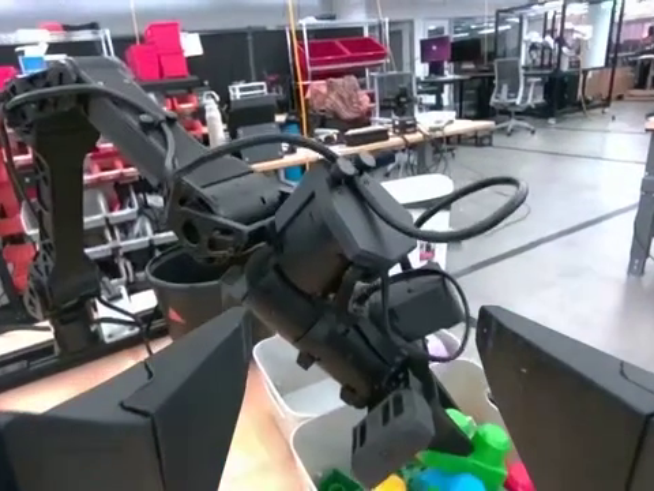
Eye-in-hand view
closest between point (294, 195) and point (244, 104): point (294, 195)
farther object (point (166, 237) | point (333, 25)): point (333, 25)
range to point (495, 284) (feet): 8
estimated depth of point (574, 212) (feet): 11
